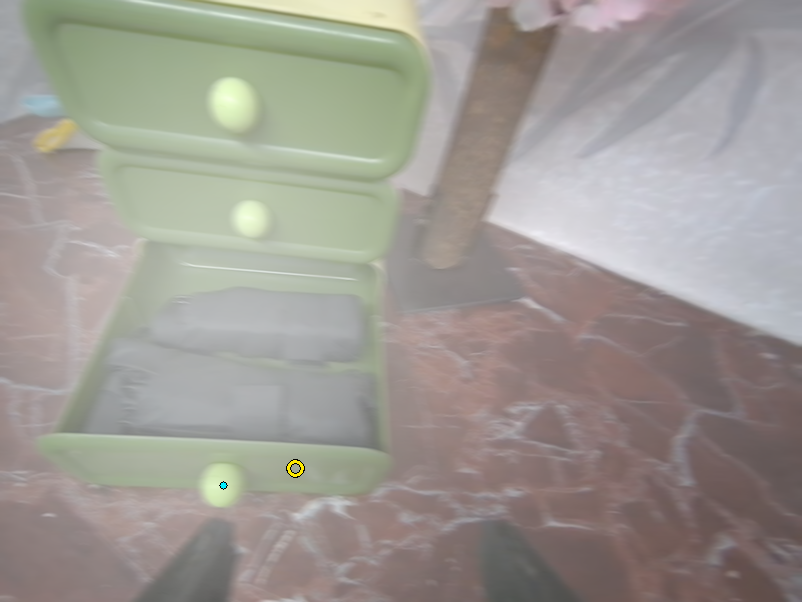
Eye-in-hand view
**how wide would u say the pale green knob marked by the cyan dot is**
approx. 2.5cm

